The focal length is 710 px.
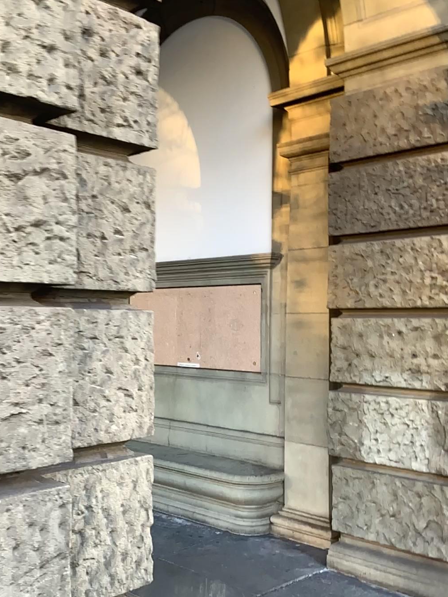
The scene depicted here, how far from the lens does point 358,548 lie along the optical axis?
15.6ft

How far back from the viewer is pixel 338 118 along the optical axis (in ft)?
16.2

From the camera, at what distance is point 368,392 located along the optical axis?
15.6ft

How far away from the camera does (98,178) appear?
2309mm

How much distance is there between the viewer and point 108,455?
2.42 m

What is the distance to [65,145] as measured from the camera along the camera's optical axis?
2.03 meters

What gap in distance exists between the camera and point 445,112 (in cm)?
440

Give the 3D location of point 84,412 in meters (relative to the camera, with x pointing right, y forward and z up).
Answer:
(-0.42, 2.15, -0.35)

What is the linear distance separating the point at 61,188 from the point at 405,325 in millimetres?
3042

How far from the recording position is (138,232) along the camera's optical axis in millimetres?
2454

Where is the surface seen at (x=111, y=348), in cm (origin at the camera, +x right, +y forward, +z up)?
(-37, 233, -17)

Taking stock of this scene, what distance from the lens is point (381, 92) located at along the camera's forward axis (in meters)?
4.71

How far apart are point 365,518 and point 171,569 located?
1.34 metres

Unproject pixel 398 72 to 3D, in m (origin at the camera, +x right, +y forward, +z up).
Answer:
(1.13, 4.67, 1.47)

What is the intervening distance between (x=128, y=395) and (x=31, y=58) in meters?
1.11

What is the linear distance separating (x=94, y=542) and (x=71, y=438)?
0.43 metres

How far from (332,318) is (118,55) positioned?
9.81 ft

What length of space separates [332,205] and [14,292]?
11.0 feet
